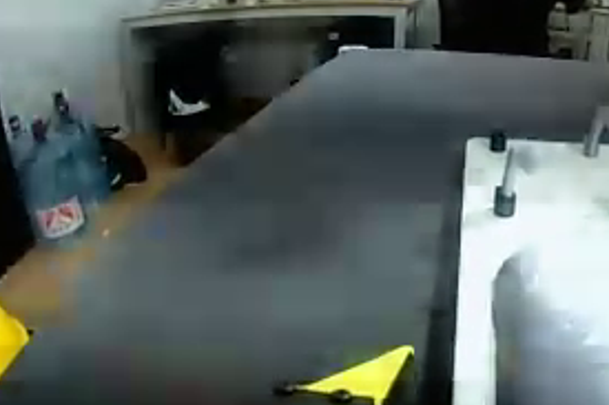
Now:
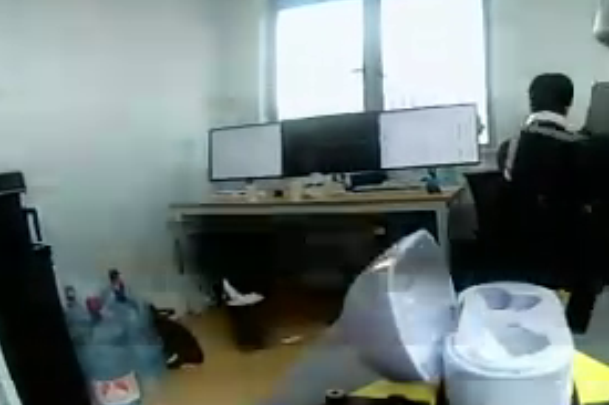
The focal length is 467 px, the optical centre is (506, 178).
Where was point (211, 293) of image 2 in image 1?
[157, 105]
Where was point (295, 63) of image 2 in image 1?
out of view
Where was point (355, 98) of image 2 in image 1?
out of view
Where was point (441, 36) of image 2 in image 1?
out of view
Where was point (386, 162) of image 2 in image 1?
out of view
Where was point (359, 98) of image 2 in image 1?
out of view
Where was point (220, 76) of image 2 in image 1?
out of view
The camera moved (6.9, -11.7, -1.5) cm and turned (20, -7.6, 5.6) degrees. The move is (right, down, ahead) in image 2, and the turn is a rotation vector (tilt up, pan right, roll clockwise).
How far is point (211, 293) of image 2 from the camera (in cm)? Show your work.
In image 1: (157, 105)
Lens distortion: too large to triangulate
Depth: about 250.5 cm
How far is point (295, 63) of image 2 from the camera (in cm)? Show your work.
In image 1: out of view, so can't triangulate
Depth: about 303.8 cm
